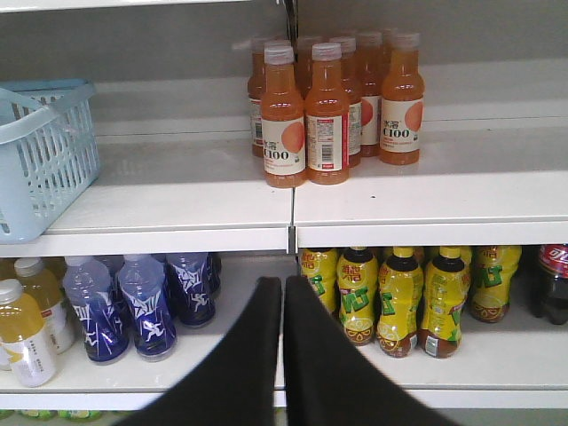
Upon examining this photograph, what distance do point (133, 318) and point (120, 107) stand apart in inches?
15.79

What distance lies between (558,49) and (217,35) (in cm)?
59.8

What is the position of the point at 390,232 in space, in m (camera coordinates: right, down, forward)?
(0.137, 0.041, 0.551)

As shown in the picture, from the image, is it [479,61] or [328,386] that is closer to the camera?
[328,386]

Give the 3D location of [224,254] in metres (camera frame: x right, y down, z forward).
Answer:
(-0.131, 0.126, 1.012)

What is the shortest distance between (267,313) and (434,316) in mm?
664

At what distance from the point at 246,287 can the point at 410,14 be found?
60.4 cm

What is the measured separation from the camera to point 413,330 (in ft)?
2.333

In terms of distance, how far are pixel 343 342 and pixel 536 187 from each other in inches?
24.58

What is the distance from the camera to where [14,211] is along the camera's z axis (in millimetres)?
523

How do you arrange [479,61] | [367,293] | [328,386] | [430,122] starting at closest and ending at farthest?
[328,386] < [367,293] < [479,61] < [430,122]

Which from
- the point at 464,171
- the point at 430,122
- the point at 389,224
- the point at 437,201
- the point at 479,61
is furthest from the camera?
the point at 430,122

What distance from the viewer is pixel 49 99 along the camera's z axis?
2.279ft

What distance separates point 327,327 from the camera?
0.089 metres

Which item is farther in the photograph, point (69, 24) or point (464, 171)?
point (69, 24)

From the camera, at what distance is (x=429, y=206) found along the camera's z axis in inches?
22.80

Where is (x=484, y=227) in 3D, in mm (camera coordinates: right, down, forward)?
(247, 34, 539)

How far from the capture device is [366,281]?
697 mm

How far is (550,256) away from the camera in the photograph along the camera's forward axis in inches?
28.81

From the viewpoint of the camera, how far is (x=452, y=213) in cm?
55.9

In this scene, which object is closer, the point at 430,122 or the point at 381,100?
the point at 381,100

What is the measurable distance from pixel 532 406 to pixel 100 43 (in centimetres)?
93.6

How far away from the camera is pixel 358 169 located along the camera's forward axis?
0.697m
